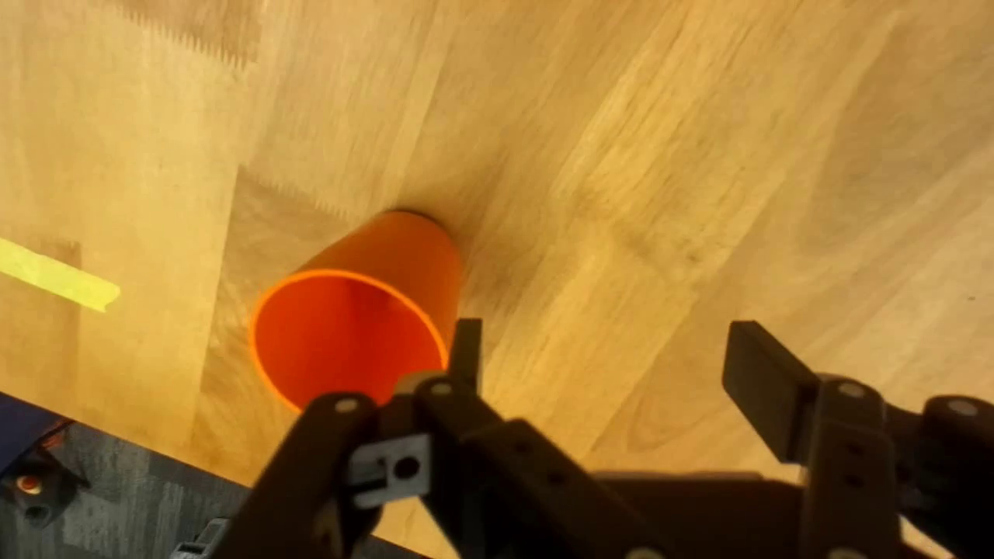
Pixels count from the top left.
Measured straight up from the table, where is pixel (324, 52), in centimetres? Roughly 0.0 centimeters
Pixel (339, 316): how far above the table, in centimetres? Roughly 3.5 centimeters
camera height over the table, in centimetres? Roughly 25.1 centimeters
